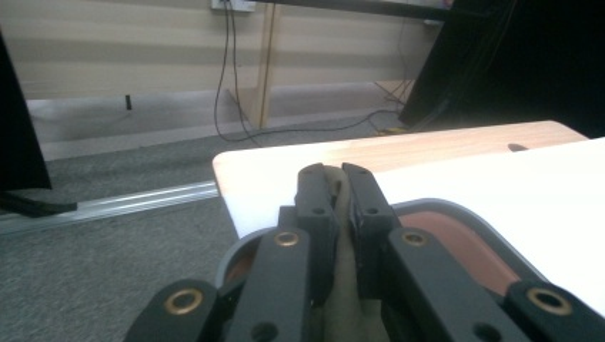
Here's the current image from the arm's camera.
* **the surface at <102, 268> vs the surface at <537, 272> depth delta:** 71.4 cm
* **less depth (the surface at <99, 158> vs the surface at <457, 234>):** the surface at <457, 234>
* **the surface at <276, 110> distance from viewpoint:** 180.3 cm
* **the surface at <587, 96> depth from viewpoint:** 116.2 cm
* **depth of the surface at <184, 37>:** 116.7 cm
